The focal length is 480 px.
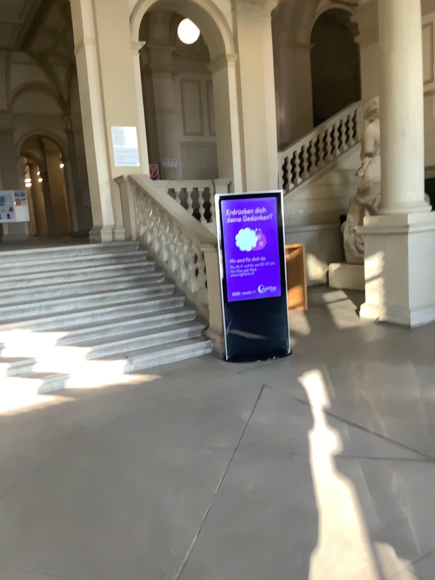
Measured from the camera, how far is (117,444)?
11.1 feet

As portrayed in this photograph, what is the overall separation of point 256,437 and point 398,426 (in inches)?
40.0

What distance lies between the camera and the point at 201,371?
4.97 m

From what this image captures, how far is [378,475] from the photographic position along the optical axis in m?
2.77

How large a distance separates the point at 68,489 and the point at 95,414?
1.14 metres

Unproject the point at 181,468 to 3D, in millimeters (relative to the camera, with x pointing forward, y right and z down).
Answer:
(2984, -220, 1154)

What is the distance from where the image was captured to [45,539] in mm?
2400

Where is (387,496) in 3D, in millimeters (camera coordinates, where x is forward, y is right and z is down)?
(2568, 915, 1139)

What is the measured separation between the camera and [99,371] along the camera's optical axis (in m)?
4.98

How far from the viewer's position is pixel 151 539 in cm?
236

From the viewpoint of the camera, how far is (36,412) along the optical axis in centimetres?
411

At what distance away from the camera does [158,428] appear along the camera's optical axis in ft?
11.8

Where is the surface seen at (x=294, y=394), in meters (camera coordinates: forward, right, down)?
(4.12, 0.67, 0.95)

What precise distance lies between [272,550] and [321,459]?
0.87m

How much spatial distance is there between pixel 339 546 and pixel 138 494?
3.76 feet

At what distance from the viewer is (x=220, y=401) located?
408 centimetres
